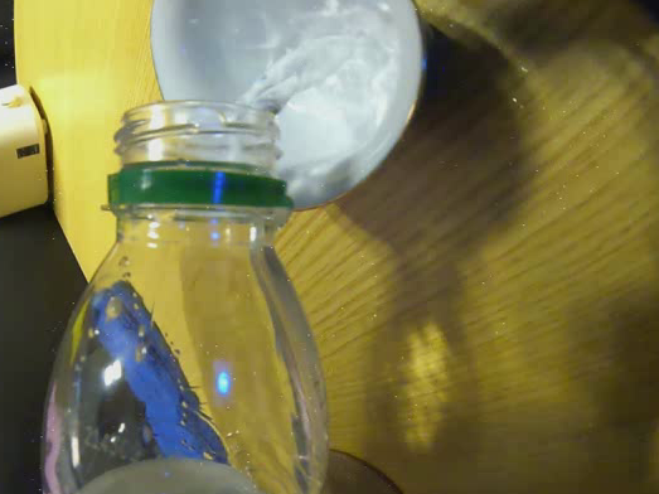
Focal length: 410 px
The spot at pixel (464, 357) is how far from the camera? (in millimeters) About 126 mm
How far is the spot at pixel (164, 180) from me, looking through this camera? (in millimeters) About 64 mm
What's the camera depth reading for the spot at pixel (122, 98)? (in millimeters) About 244 mm
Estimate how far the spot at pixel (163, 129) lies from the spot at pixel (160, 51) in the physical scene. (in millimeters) About 52 mm
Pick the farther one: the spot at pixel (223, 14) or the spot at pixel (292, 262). The spot at pixel (292, 262)
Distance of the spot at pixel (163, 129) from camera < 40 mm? No
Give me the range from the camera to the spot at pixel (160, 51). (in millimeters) About 96 mm
